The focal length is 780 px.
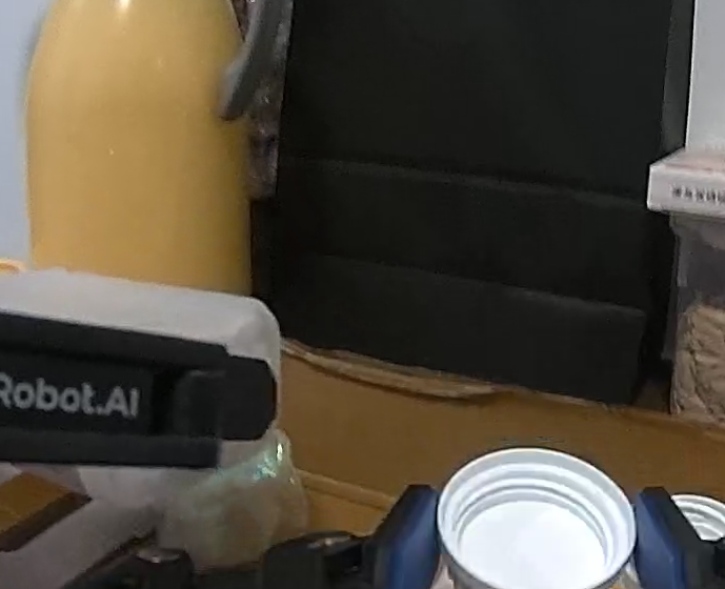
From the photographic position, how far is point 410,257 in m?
0.485

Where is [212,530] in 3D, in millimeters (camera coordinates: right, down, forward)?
(-55, 81, 263)

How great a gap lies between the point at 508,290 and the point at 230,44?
21.6cm

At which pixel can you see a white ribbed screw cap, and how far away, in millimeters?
[537, 535], 135 millimeters

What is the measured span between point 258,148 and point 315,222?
6.5 centimetres

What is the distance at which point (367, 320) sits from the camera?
0.507 metres

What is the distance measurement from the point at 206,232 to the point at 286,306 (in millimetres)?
119

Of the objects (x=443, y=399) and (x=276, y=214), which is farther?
(x=276, y=214)

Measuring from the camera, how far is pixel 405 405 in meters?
0.314

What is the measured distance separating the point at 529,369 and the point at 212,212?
0.205m

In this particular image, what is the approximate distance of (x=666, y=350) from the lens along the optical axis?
0.428 meters

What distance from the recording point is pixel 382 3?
468 millimetres

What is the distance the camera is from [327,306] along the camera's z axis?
523 millimetres

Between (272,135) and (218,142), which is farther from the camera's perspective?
(272,135)

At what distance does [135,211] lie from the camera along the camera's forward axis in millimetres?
410

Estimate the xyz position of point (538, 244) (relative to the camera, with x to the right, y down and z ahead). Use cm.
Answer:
(10.0, -2.9, 43.9)

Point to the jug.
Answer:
(147, 315)

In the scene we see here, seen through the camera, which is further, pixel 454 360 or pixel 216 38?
pixel 454 360

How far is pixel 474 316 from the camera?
0.468m
